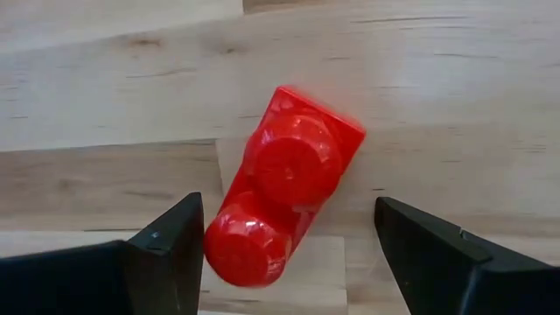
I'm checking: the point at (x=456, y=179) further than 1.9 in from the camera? Yes
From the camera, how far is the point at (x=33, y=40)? 4.8 in
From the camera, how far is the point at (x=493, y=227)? 4.1 in
